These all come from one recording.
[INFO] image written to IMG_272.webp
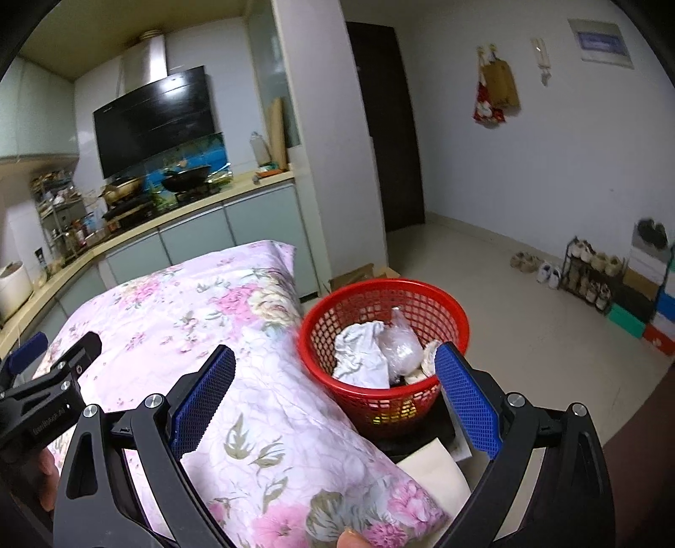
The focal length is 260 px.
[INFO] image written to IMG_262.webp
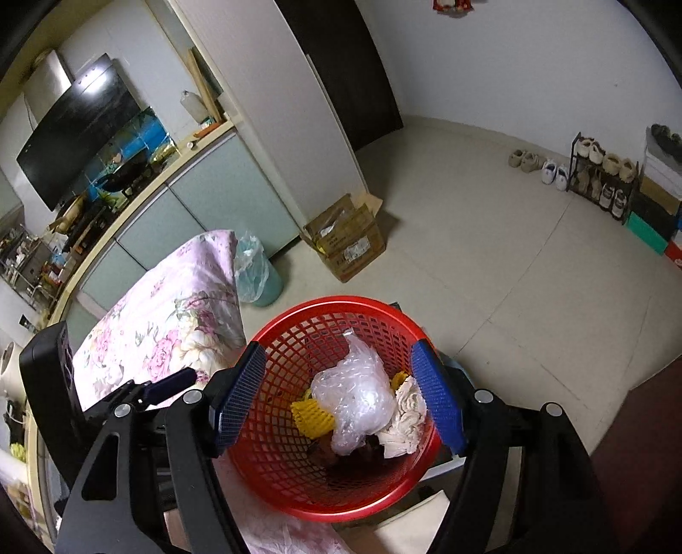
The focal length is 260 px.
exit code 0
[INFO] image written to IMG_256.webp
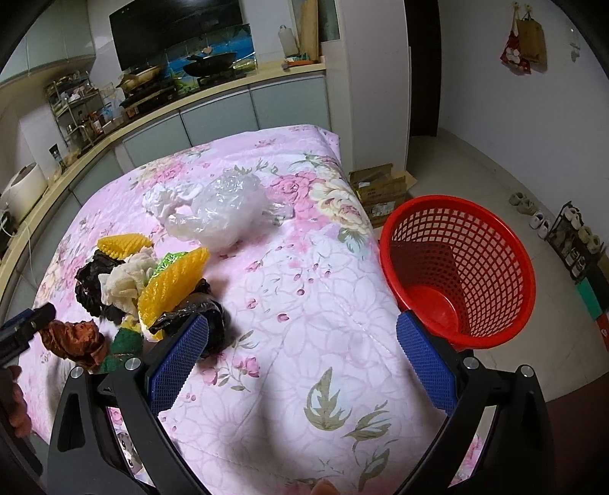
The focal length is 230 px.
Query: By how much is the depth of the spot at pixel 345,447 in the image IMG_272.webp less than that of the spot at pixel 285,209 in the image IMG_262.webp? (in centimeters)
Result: 112.2 centimetres
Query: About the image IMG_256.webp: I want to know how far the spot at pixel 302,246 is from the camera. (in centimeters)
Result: About 22.3 centimetres
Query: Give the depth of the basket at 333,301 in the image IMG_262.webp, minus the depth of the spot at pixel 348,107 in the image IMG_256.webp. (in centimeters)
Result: -60.7 centimetres
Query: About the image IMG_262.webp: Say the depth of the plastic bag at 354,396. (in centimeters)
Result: About 23.6 centimetres
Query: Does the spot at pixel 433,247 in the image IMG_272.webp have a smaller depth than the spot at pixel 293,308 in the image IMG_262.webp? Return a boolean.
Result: False
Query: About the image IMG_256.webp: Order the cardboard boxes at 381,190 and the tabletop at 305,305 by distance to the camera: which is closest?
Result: The tabletop
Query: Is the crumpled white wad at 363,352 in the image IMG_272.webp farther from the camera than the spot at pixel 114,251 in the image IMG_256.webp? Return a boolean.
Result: True
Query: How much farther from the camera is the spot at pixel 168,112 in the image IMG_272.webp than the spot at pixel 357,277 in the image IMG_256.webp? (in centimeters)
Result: 94.6 centimetres
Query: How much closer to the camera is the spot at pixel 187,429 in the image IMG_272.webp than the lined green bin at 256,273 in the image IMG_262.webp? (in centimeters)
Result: 105.0 centimetres
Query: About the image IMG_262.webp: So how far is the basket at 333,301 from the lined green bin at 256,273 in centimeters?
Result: About 93.1 centimetres
